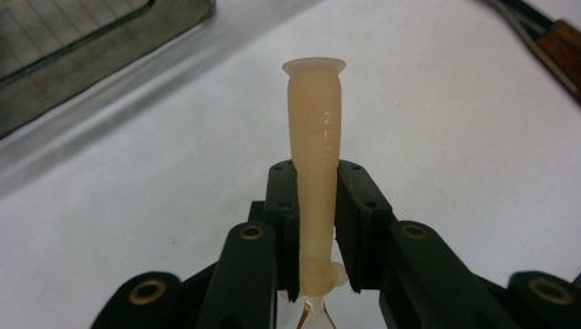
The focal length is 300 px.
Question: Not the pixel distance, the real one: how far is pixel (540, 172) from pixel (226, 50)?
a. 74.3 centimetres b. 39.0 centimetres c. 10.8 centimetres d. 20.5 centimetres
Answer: d

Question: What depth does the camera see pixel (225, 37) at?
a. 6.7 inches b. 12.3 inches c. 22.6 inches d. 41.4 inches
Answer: a

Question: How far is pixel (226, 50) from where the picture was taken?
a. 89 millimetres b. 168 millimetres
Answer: b

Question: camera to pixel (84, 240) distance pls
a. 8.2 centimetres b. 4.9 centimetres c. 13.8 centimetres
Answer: c

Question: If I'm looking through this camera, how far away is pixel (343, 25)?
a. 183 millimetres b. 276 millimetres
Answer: a

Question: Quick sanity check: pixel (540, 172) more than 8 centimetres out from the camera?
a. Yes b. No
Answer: a

